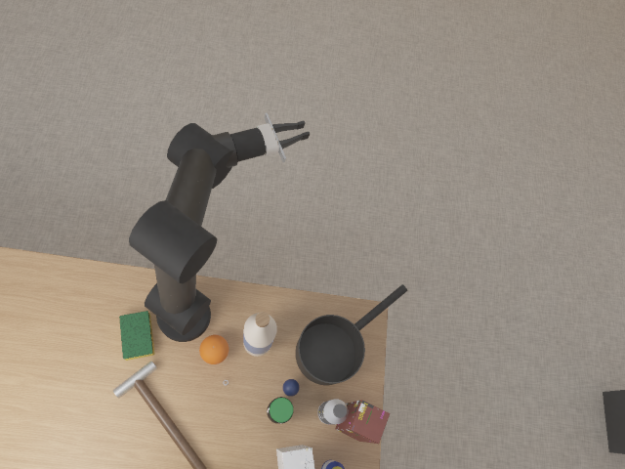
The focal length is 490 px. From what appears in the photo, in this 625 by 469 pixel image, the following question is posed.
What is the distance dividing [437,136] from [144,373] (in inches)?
71.35

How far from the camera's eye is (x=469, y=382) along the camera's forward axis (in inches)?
78.83

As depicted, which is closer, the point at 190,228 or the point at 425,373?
the point at 190,228

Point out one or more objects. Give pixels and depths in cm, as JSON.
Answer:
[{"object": "pot", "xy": [336, 345], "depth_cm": 131.6}, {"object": "bottle", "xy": [259, 333], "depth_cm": 107.6}, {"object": "ball", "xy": [291, 387], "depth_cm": 122.4}, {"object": "jar", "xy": [279, 410], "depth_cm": 114.3}]

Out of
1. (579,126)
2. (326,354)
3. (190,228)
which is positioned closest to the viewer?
(190,228)

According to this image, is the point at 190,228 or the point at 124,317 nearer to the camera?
the point at 190,228

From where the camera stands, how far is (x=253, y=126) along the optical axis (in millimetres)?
2304

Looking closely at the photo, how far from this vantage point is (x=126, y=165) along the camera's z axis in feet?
7.030

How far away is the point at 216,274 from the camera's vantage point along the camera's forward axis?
6.633 feet

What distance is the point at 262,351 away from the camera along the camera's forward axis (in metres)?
1.201

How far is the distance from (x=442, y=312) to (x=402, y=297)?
184 mm

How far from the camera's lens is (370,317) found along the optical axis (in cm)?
125.6

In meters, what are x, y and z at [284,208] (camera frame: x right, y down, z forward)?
(-0.124, -0.115, 2.172)

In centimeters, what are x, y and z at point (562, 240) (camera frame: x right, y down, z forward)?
(118.7, 3.0, 231.0)

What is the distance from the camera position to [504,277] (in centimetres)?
219.9

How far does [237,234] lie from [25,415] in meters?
1.093

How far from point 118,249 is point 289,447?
1.185 metres

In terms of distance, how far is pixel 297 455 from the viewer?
104.1 centimetres
